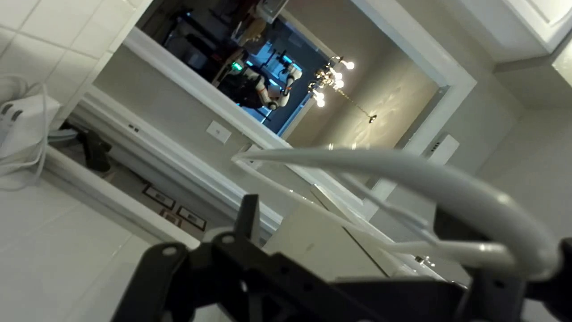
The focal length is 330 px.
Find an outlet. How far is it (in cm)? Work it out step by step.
Pixel: (217, 130)
Edges: (209, 125), (228, 138)
Size in pixels = sqrt((228 - 209)**2 + (138 - 125)**2) = 23 px
Physical size ~ 11.5 cm
Distance = focal length * physical size / size in pixels = 330 * 11.5 / 23 = 165.0 cm
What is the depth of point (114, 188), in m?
0.767
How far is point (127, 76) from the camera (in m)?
1.543
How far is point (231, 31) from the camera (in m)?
3.779
